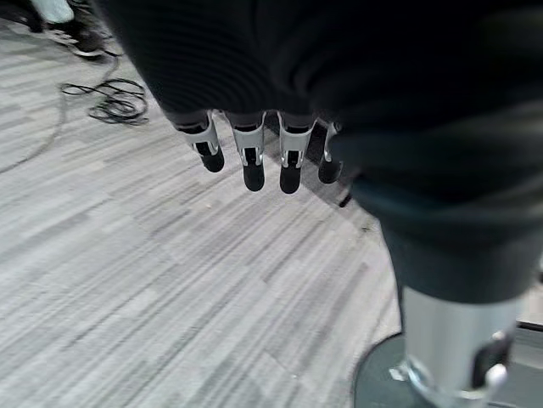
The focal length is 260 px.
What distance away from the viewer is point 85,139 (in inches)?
29.63

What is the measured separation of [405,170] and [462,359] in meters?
0.06

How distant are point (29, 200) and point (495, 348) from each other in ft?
2.76

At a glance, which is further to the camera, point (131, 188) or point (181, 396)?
point (131, 188)

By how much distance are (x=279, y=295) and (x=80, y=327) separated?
0.43 m

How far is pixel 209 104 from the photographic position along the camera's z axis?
0.271 ft

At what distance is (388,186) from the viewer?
62mm

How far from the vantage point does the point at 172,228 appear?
0.69m

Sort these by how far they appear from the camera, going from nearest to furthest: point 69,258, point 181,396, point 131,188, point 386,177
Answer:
point 386,177, point 181,396, point 69,258, point 131,188

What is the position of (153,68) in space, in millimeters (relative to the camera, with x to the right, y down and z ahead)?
(-33, -40, 71)

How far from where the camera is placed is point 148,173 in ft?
2.50

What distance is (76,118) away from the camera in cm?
77.9

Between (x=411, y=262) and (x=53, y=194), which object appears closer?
(x=411, y=262)

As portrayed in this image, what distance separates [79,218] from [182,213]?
233 mm

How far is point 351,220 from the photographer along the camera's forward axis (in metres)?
0.92

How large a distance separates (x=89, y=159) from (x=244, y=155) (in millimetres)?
764

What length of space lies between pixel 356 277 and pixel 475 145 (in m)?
0.80

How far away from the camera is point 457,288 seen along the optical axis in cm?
6.3

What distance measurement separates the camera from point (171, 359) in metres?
0.54

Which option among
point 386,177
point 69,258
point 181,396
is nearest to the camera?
point 386,177

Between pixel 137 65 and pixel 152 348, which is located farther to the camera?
pixel 152 348

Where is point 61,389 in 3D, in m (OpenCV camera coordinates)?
(-0.380, 0.300, 0.461)

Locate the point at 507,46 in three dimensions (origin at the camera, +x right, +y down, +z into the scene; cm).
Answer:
(3.6, -2.7, 4.0)
